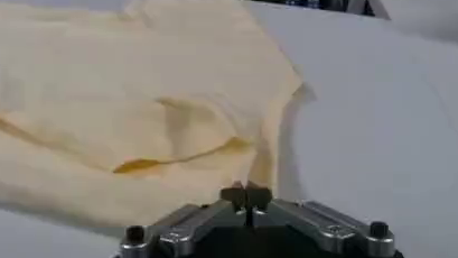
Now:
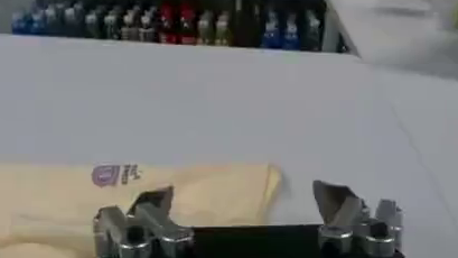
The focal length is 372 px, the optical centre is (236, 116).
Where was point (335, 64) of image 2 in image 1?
[362, 26]
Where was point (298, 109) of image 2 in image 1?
[321, 68]
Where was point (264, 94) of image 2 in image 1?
[285, 50]
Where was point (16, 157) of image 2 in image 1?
[6, 90]
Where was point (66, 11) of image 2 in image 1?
out of view
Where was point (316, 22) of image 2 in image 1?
out of view
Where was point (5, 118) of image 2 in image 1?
out of view
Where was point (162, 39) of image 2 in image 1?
out of view
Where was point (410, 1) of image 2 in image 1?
out of view
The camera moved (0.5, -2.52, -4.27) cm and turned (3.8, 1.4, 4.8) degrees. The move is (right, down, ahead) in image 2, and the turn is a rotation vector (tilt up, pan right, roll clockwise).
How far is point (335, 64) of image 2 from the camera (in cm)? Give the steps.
In image 1: (362, 26)
Lens distortion: small
Corrected for the turn = (362, 26) rotated by (-3.8, -1.4, -4.8) degrees = (343, 43)
Shift in y = 43 - 64 = -21 px
Pixels from centre = 43 - 116 = -73 px
Depth = (focal length * move down - pixels from centre * move ahead) / shift = (372 * (-2.52) - (-73) * (-4.27)) / (-21) = (-937.44 - 311.71) / (-21) = -1249.15 / (-21) = 59.5 cm
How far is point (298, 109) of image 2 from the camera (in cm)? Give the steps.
In image 1: (321, 68)
Lens distortion: small
Corrected for the turn = (321, 68) rotated by (-3.8, -1.4, -4.8) degrees = (308, 87)
Shift in y = 87 - 109 = -22 px
Pixels from centre = 87 - 116 = -29 px
Depth = (focal length * move down - pixels from centre * move ahead) / shift = (372 * (-2.52) - (-29) * (-4.27)) / (-22) = (-937.44 - 123.83) / (-22) = -1061.27 / (-22) = 48.2 cm
